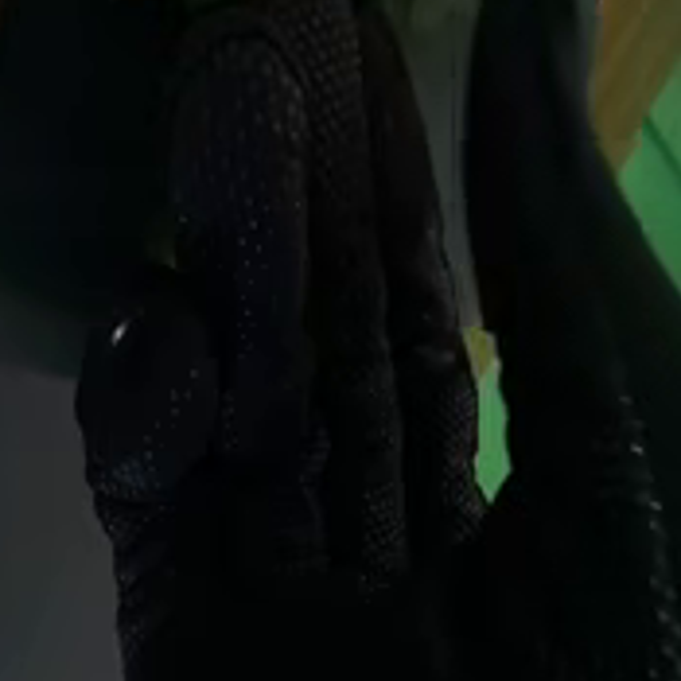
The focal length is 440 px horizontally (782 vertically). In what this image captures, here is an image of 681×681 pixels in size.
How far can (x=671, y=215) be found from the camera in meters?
1.029

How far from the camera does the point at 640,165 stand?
103.5 centimetres

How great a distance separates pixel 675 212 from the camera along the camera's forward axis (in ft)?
3.367

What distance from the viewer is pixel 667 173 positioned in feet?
3.361
